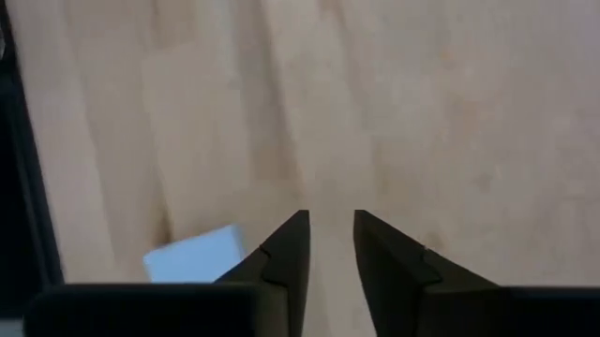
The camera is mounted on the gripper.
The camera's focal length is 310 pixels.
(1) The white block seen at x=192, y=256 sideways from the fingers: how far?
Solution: left 0.078 meters
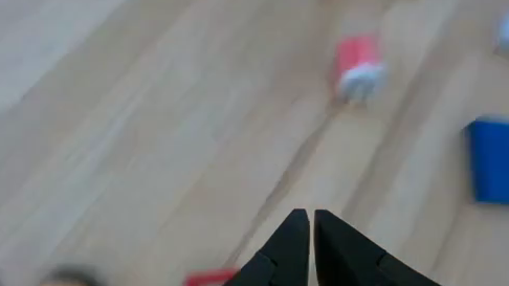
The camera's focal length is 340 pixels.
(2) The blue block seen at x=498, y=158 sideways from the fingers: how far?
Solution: right 0.149 meters
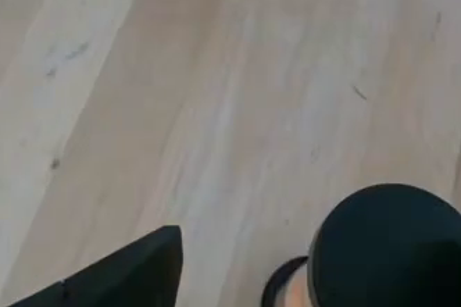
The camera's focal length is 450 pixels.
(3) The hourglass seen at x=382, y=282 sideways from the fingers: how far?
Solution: right 0.013 meters
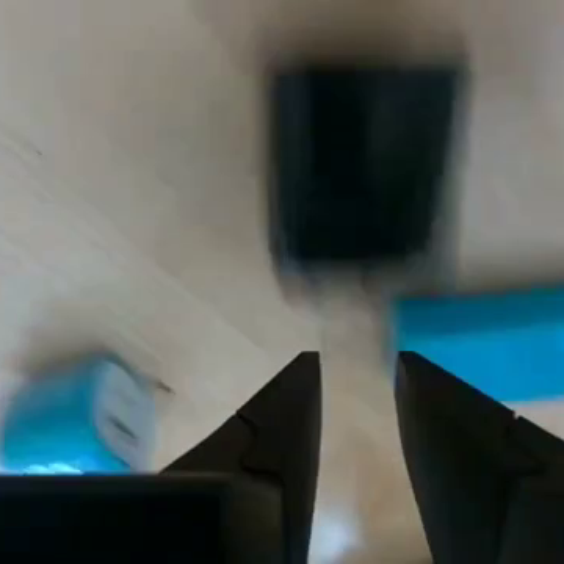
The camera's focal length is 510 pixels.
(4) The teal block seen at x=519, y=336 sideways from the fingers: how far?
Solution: right 0.041 meters
